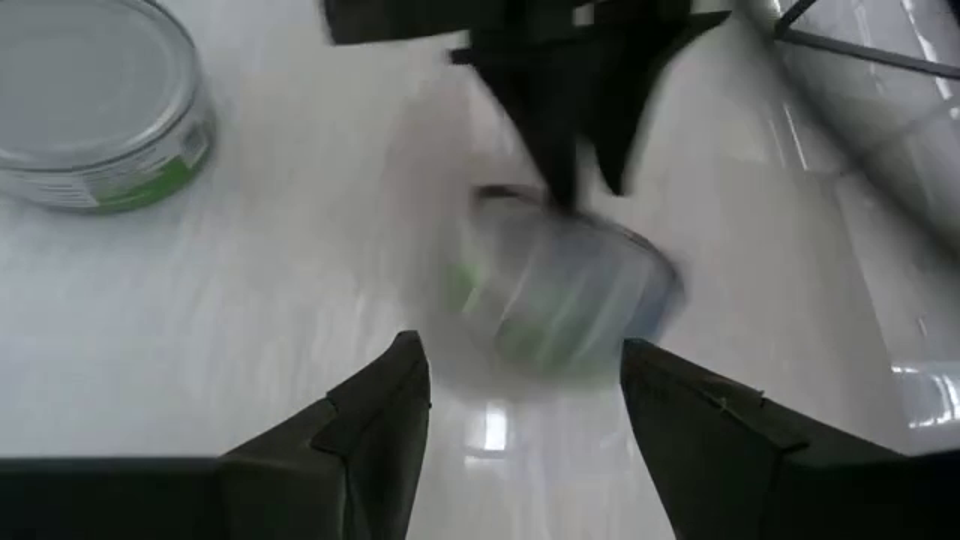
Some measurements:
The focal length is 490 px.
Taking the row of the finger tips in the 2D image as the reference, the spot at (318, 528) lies below it.
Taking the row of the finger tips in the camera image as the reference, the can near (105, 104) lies above it.
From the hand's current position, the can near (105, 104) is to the left.
